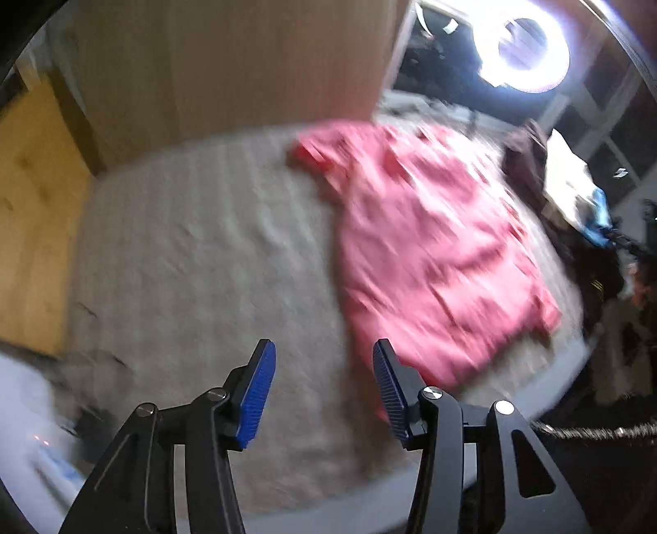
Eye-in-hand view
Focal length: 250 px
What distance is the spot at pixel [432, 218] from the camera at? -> 377 millimeters
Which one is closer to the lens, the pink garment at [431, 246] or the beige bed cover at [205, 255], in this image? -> the beige bed cover
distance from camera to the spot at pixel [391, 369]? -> 90 millimeters
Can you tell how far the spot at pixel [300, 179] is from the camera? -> 376 millimeters
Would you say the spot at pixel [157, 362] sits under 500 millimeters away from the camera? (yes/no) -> yes
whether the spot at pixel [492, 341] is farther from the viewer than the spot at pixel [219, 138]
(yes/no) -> no
